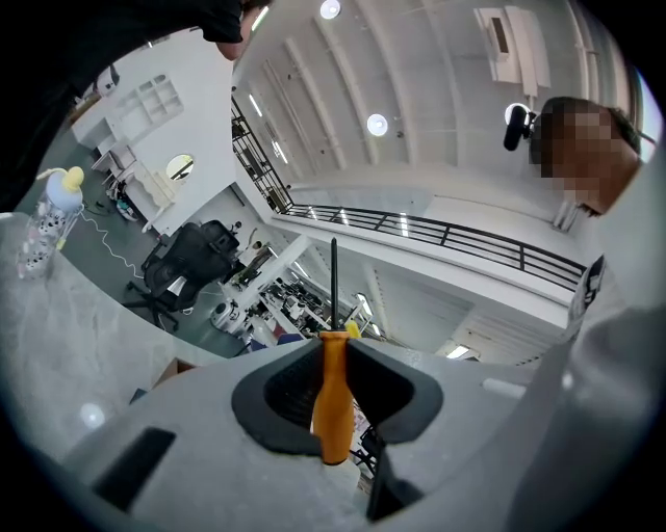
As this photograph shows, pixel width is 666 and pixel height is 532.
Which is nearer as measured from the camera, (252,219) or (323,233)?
(323,233)

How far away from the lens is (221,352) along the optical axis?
63.32 inches

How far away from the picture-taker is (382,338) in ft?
19.27

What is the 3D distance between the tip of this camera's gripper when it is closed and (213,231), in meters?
1.33

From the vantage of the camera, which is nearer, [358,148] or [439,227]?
[439,227]

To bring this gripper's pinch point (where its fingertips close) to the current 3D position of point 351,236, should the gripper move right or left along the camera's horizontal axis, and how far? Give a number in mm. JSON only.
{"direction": "right", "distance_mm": 323}

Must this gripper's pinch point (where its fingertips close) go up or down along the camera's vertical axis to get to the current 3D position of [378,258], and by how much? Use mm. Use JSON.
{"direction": "up", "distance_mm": 114}

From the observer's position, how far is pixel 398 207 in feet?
19.06

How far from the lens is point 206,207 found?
4.10m

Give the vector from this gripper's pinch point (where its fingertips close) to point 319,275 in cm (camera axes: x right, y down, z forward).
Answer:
(-52.5, 47.2, 579.9)

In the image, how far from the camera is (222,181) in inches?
109.40

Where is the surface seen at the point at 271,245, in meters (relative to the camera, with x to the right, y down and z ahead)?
(-2.726, -0.715, 6.561)

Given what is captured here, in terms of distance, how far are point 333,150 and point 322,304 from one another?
5978 millimetres

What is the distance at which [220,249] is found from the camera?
106.0 cm

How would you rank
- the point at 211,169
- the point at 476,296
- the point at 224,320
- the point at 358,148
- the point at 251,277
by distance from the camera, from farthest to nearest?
the point at 251,277
the point at 358,148
the point at 211,169
the point at 224,320
the point at 476,296

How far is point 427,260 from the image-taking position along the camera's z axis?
2008 millimetres

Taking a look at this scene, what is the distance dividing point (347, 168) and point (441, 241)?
5332 mm

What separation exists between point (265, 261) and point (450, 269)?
21.502 feet

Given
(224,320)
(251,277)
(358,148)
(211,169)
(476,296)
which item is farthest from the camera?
(251,277)

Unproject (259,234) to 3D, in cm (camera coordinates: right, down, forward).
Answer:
(-298.9, -112.6, 595.9)

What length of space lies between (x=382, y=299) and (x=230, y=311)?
3611 mm

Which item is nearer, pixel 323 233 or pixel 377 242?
pixel 377 242

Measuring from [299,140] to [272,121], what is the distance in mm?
1541

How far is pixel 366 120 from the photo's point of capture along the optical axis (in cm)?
398.5

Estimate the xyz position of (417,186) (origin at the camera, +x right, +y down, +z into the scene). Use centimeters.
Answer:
(227.0, -204.7, 371.1)

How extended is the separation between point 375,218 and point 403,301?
2.04 m

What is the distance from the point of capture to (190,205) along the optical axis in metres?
2.42
